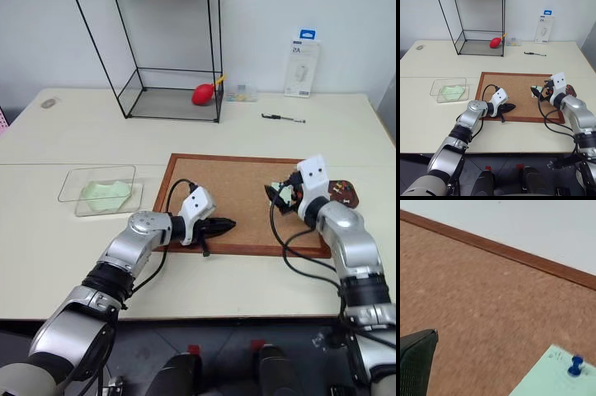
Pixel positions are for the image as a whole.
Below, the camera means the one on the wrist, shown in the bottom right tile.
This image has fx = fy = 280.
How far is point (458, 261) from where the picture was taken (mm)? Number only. 261
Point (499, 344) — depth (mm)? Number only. 185
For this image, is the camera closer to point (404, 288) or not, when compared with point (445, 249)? yes
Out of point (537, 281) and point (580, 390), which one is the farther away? point (537, 281)
